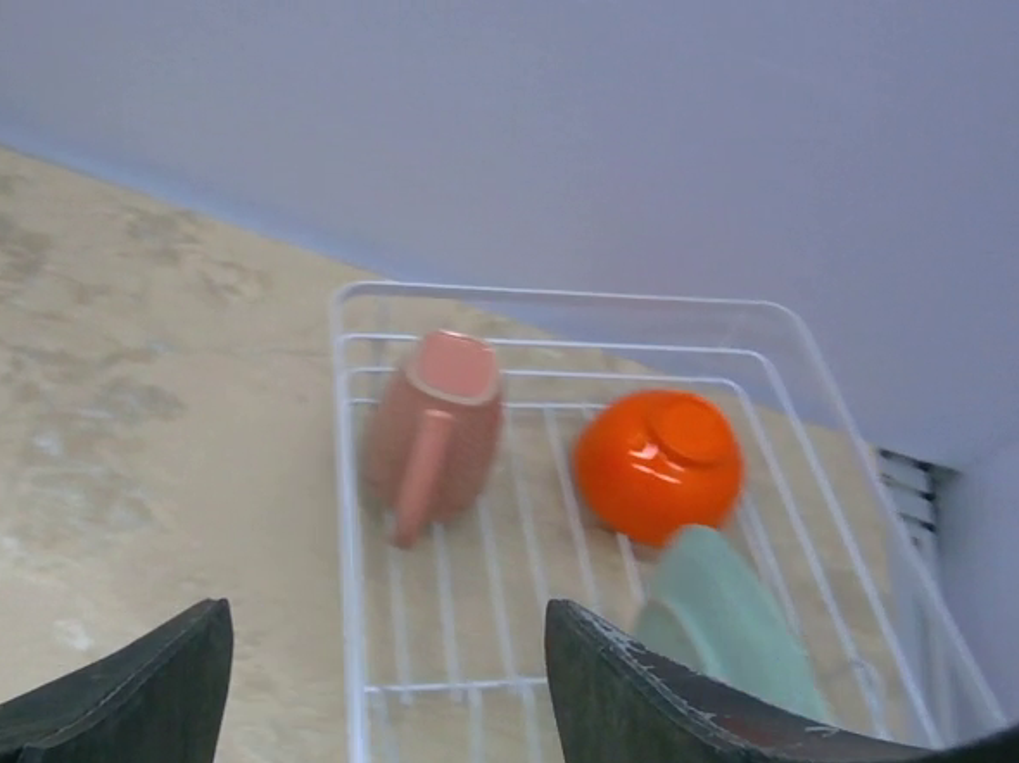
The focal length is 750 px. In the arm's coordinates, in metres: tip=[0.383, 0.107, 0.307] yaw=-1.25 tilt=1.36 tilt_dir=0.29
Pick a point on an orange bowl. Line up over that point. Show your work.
Orange bowl: at (657, 453)
Where the gripper would land: below the image
Offset right in the image ≈ 0.192 m
Offset up in the image ≈ 0.192 m
Image right, in the arm's axes = (cos(yaw), sin(yaw)) = (cos(-1.25), sin(-1.25)) = (0.315, -0.949)
Image up, in the arm's axes = (-sin(yaw), cos(yaw)) = (0.949, 0.315)
Move = offset right · image right + offset up · image up = 0.192 · (0.315, -0.949) + 0.192 · (0.949, 0.315) = (0.243, -0.122) m
Target = tip + move = (0.383, 0.107) + (0.243, -0.122) = (0.626, -0.015) m
Length of the move = √(0.243² + (-0.122)²) = 0.272 m
Lined up before the move (within 0.02 m)? 0.272 ≥ 0.02, so no
